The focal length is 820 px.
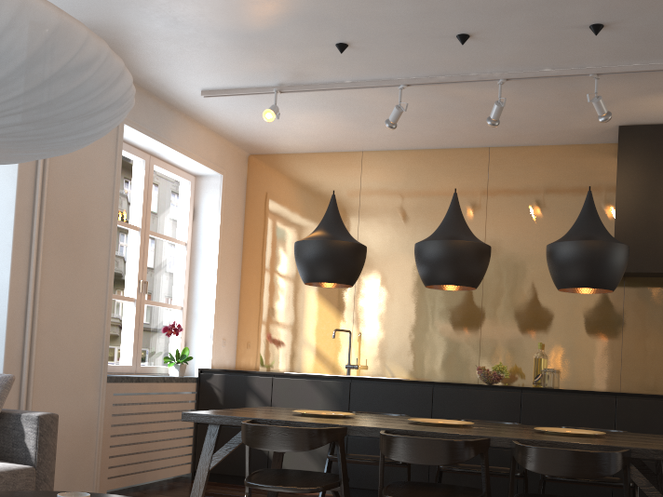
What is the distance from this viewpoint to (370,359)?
676 centimetres

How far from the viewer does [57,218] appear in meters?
4.97

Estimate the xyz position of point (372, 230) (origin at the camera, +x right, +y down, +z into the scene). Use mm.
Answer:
(340, -147, 6935)

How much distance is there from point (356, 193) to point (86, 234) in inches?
100

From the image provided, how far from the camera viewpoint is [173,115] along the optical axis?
20.5 feet

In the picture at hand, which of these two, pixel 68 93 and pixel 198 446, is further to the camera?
pixel 198 446

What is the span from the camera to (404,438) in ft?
11.5

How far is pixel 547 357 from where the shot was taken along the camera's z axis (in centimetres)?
629

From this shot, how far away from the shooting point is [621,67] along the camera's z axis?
4866 millimetres

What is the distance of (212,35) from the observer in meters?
4.83

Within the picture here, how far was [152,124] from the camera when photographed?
596cm

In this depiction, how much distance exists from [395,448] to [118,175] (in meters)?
2.95

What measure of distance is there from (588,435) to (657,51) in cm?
217

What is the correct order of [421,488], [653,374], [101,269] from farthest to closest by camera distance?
[653,374], [101,269], [421,488]

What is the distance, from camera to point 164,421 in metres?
6.13

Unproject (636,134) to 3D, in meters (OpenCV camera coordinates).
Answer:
(2.16, -0.80, 5.88)

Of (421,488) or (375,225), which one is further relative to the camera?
(375,225)

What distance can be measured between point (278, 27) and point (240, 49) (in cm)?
44

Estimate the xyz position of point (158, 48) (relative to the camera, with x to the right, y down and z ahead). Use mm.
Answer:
(-1027, -1180, 5081)

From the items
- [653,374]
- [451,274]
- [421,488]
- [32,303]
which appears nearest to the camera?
[421,488]

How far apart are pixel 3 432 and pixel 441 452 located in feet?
6.99

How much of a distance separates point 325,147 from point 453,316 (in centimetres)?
178

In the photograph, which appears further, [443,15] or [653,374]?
[653,374]
